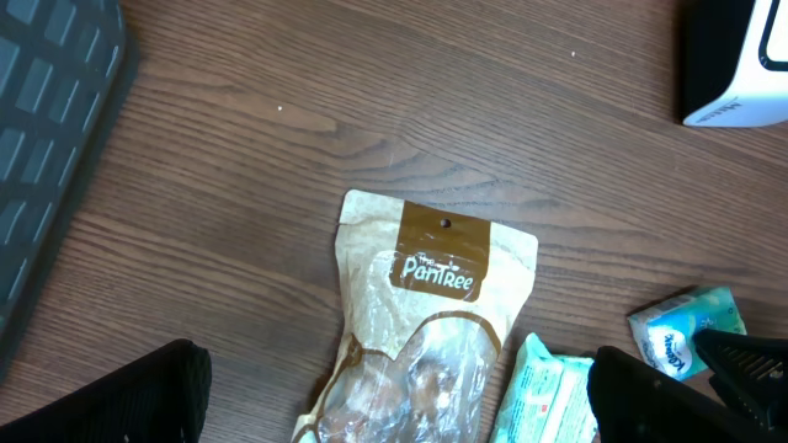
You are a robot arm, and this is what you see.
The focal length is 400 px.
Would the teal packet near (666, 325) have to move leftward in the picture to reach its centre? Yes
If the gripper's lateral error is its position minus the teal packet near (666, 325)'s, with rightward positive in the camera view, is that error positive or negative? Negative
